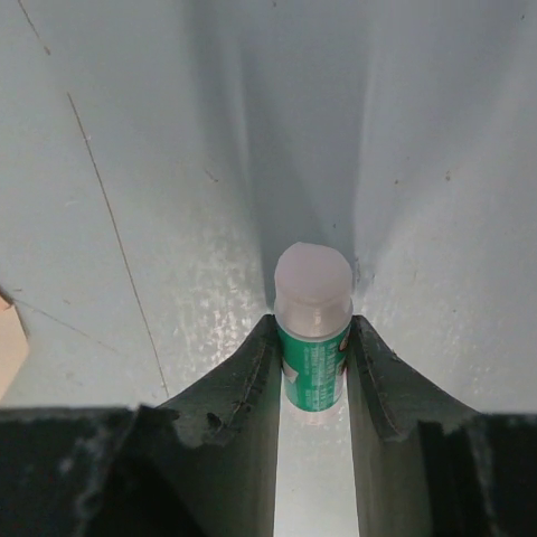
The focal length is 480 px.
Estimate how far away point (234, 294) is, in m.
0.147
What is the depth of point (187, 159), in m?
0.118
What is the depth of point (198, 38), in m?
0.101
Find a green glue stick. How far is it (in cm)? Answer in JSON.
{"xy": [313, 271], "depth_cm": 11.0}
